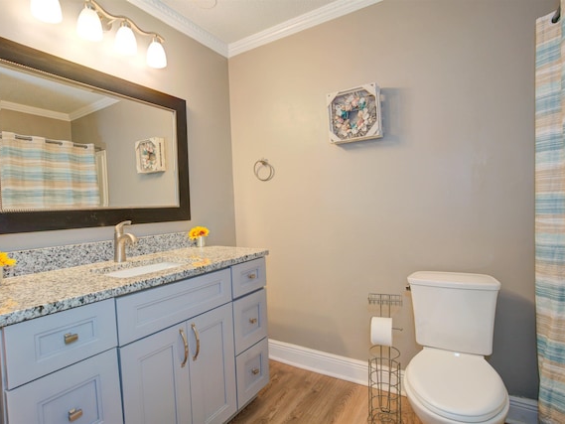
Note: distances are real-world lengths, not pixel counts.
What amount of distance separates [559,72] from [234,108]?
1.93 m

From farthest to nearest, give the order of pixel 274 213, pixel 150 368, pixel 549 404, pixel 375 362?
pixel 274 213
pixel 375 362
pixel 549 404
pixel 150 368

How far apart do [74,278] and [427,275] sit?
1676mm

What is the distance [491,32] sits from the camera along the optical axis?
5.22ft

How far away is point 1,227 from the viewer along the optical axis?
1.19m

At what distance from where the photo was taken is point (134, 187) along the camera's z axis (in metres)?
1.72

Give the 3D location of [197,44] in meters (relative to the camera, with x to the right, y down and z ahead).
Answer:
(-0.61, -1.19, 2.12)

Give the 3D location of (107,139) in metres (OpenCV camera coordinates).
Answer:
(-0.94, -0.39, 1.59)

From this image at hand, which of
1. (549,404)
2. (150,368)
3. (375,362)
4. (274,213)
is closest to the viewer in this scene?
(150,368)

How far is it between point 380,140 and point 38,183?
182 centimetres

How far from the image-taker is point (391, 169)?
1861mm

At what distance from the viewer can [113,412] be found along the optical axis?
1.03m

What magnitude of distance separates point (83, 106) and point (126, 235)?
0.69 metres

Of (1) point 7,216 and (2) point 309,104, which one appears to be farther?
(2) point 309,104

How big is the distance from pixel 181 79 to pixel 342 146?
3.85 feet

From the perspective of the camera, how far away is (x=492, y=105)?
1610 mm

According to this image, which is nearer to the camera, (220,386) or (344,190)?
(220,386)

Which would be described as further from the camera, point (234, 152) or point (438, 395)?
point (234, 152)

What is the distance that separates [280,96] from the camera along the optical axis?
2.22 meters

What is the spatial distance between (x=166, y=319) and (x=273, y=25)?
204cm

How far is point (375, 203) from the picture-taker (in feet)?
6.29

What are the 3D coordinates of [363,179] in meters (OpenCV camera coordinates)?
(0.52, -0.21, 1.94)

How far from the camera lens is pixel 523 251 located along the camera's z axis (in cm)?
157
